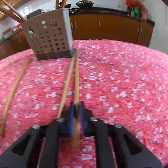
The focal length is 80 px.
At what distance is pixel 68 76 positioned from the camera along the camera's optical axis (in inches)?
6.65

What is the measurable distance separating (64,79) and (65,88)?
0.027m

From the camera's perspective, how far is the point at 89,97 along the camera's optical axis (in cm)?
13.8

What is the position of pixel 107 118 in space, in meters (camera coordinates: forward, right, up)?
(0.113, 0.037, -0.053)

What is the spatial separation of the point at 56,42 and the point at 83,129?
20.6 centimetres

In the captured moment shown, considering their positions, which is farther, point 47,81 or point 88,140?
point 47,81

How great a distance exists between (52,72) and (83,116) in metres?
0.139

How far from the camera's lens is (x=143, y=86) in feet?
0.472

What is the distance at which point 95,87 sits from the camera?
15.0 cm

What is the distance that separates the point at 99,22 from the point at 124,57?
3.845ft

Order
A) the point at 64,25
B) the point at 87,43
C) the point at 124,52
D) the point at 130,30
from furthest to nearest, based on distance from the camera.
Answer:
the point at 130,30 > the point at 87,43 > the point at 124,52 > the point at 64,25

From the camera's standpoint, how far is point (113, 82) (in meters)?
0.155

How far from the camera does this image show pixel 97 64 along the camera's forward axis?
19.3cm

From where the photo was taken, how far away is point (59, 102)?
133 millimetres

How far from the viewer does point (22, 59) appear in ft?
0.819

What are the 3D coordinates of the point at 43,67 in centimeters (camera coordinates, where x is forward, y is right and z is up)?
(19.6, -10.9, 4.5)

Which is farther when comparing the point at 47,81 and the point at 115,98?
the point at 47,81
